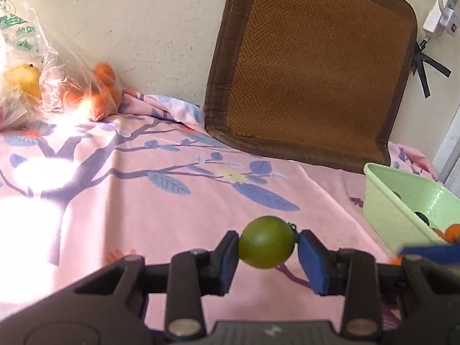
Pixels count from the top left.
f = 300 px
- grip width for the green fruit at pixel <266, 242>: 25 millimetres.
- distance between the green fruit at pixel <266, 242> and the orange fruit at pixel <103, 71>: 339 millimetres.
